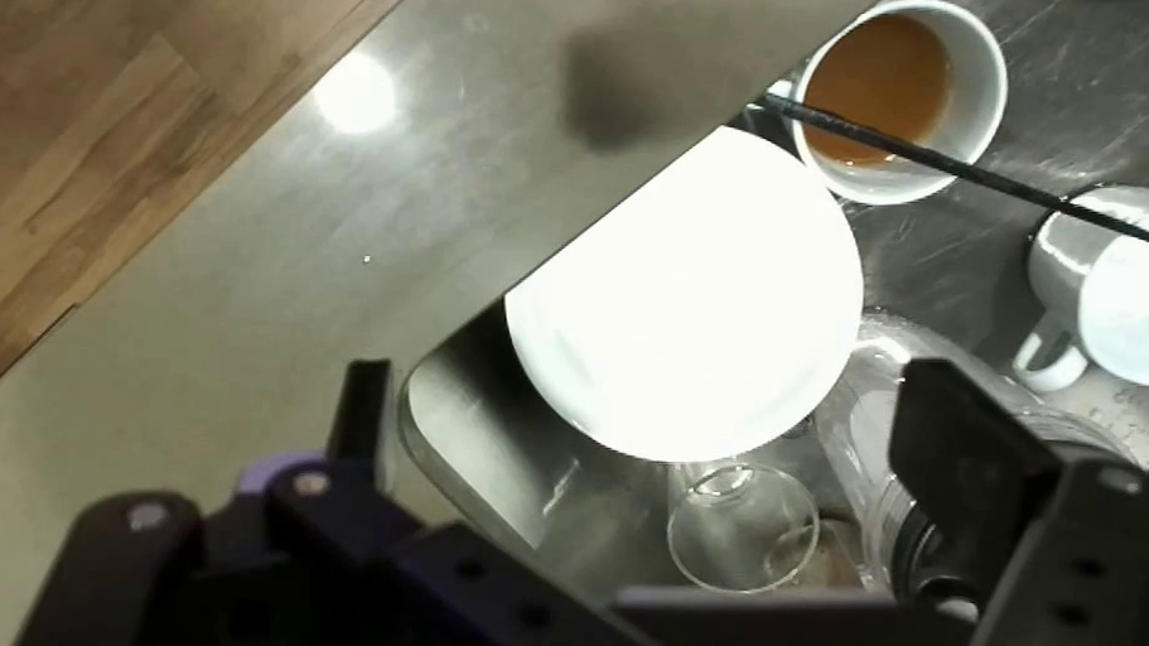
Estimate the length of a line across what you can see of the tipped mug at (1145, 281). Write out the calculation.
Real size: about 9.3 cm
Edge pixels: (1145, 188), (1145, 384)
Size in the image = 384 - 188 = 196 px
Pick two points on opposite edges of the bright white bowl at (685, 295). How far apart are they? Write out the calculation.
Real size: about 15.7 cm
Edge pixels: (568, 422), (841, 210)
Size in the image = sqrt((841 - 568)^2 + (422 - 210)^2) = 346 px
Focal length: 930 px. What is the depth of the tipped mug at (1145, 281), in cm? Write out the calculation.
Distance = focal length * real size / size in the image = 930 * 9.3 / 196 = 44.1 cm
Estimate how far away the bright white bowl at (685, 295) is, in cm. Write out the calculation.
Distance = focal length * real size / size in the image = 930 * 15.7 / 346 = 42.2 cm
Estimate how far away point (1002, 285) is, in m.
0.50
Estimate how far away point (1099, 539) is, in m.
0.09
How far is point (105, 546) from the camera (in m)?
0.10
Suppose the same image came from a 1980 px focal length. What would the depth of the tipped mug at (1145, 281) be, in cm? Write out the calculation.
Distance = focal length * real size / size in the image = 1980 * 9.3 / 196 = 93.9 cm
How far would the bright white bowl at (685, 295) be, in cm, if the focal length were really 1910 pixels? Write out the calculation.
Distance = focal length * real size / size in the image = 1910 * 15.7 / 346 = 86.7 cm
